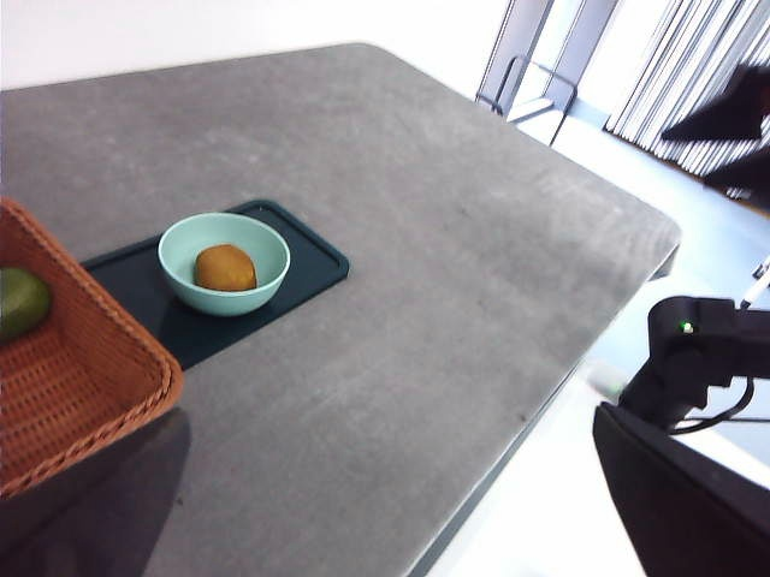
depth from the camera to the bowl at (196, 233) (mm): 559
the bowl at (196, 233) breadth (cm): 11.8
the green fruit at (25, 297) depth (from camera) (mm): 434
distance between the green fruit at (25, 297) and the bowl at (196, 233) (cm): 16.6
